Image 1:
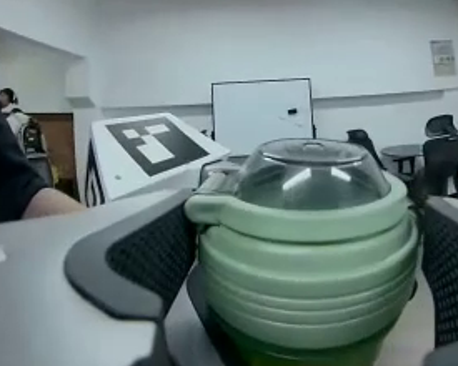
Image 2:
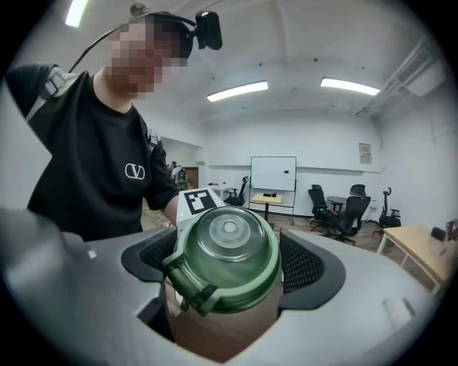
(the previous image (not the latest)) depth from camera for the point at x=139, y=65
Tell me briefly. I'd estimate 3.17 metres.
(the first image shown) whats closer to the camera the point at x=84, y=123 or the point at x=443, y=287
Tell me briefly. That's the point at x=443, y=287.
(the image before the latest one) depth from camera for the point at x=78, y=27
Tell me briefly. Estimated at 2.83 metres.
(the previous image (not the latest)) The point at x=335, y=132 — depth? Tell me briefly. I'd say 3.04 metres.
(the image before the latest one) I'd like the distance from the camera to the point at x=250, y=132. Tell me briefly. It's 3.03 metres away.
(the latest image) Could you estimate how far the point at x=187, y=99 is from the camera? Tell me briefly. Maybe 2.72 metres.
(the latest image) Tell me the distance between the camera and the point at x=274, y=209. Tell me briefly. About 3.00 metres from the camera.
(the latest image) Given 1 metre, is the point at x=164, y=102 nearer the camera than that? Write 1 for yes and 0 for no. 0
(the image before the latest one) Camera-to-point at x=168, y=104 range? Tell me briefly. Maybe 3.25 metres.
